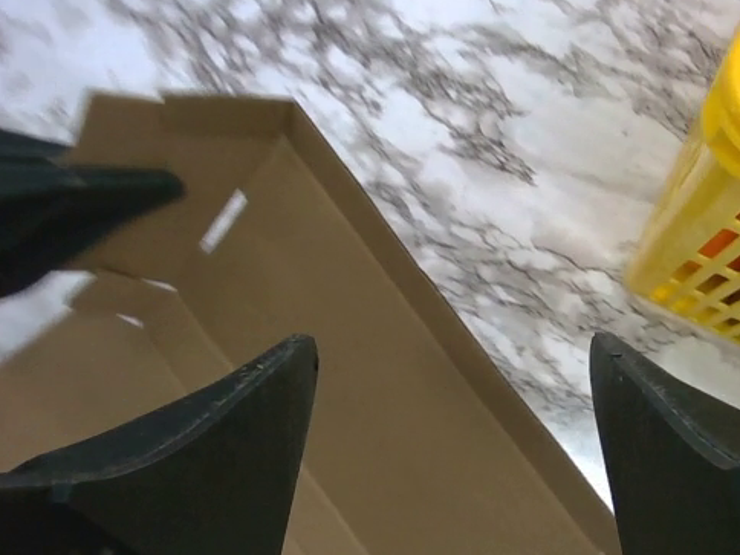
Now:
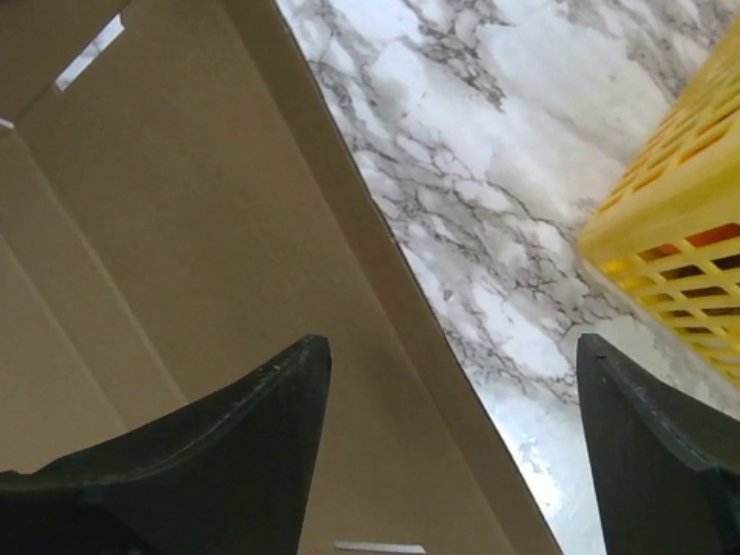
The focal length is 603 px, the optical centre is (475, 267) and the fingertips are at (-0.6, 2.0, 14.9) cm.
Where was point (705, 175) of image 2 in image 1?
[687, 195]
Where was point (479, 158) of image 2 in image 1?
[523, 228]
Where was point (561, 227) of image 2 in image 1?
[609, 270]
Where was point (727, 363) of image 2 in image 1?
out of view
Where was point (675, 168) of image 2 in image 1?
[674, 196]
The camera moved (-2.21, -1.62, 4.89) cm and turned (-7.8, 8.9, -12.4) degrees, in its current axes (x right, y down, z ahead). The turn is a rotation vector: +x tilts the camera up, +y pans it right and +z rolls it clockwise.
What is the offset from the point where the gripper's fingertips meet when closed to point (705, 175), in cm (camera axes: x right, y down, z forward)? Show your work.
Match in image 1: (687, 195)
Lens distortion: small
With the camera's turn undone = (687, 195) rotated by (7.8, -8.9, 12.4) degrees = (609, 152)
Disparity in x = 609 - 705 = -96 px
Pixels from centre = 609 - 475 = 134 px
Depth = (focal length * move right - pixels from centre * move ahead) / disparity = (603 * (-2.21) - 134 * 4.89) / (-96) = (-1332.63 - 655.26) / (-96) = -1987.89 / (-96) = 20.7 cm
Right of the camera = (x - centre x) * depth / focal length = (705 - 475) * 20.7 / 603 = 7.9 cm
Down from the camera = (y - centre y) * depth / focal length = (175 - 267) * 20.7 / 603 = -3.2 cm
Offset = (right, down, depth) - fingertips = (7.9, -3.2, 20.7) - (-0.6, 2.0, 14.9) = (8.5, -5.2, 5.8) cm
Is that point where the fingertips would close? no
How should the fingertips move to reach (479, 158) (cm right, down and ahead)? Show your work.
Match in image 1: (523, 228)
Lens distortion: small
With the camera's turn undone = (523, 228) rotated by (7.8, -8.9, 12.4) degrees = (446, 146)
Disparity in x = 446 - 479 = -33 px
Pixels from centre = 446 - 475 = -29 px
Depth = (focal length * move right - pixels from centre * move ahead) / disparity = (603 * (-2.21) - (-29) * 4.89) / (-33) = (-1332.63 - (-141.81)) / (-33) = -1190.82 / (-33) = 36.1 cm
Right of the camera = (x - centre x) * depth / focal length = (479 - 475) * 36.1 / 603 = 0.2 cm
Down from the camera = (y - centre y) * depth / focal length = (158 - 267) * 36.1 / 603 = -6.5 cm
Offset = (right, down, depth) - fingertips = (0.2, -6.5, 36.1) - (-0.6, 2.0, 14.9) = (0.8, -8.5, 21.2) cm
Is that point where the fingertips would close? no
